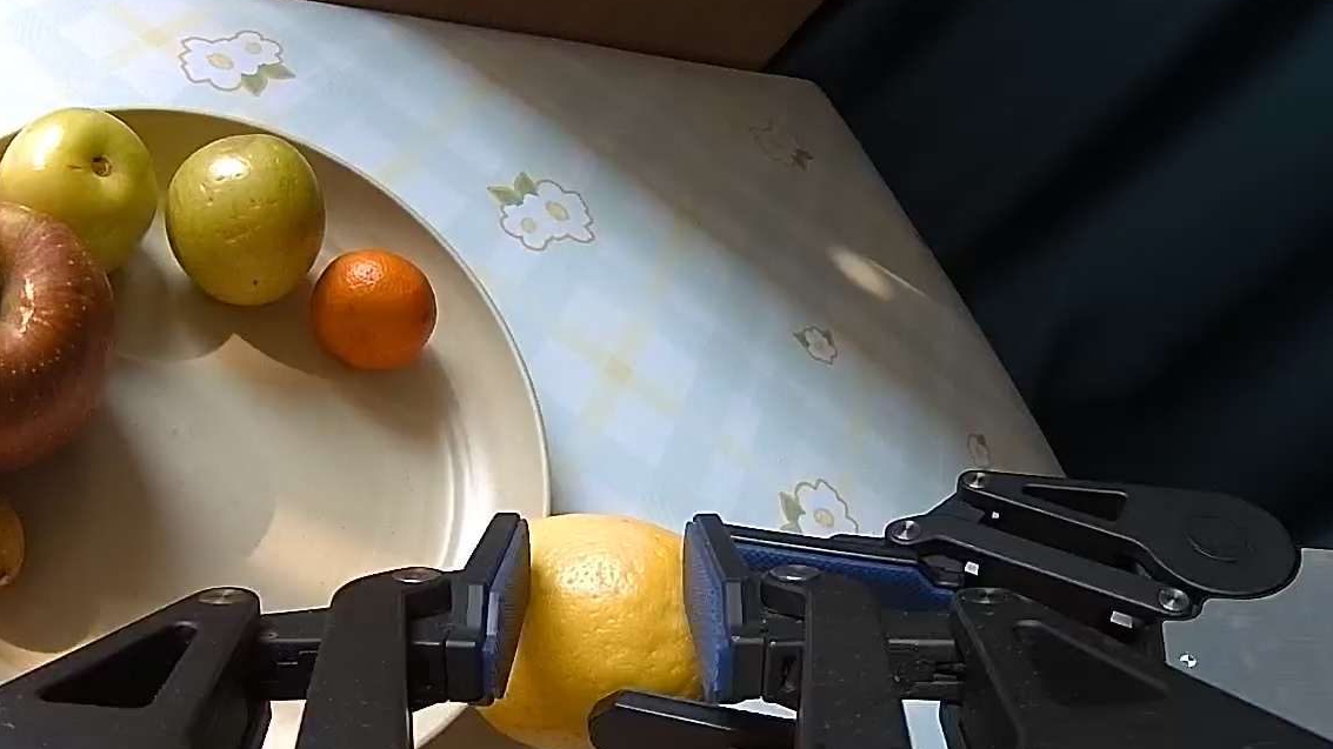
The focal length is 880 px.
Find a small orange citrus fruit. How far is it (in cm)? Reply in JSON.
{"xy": [372, 303], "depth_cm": 23.7}
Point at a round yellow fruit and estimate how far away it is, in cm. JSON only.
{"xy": [607, 622], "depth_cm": 15.0}
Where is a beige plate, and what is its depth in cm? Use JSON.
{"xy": [235, 457], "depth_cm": 21.9}
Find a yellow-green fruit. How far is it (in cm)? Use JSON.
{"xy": [241, 204], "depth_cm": 21.6}
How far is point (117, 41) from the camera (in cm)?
28.0
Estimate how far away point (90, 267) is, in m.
0.17
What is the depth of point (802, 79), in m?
0.59
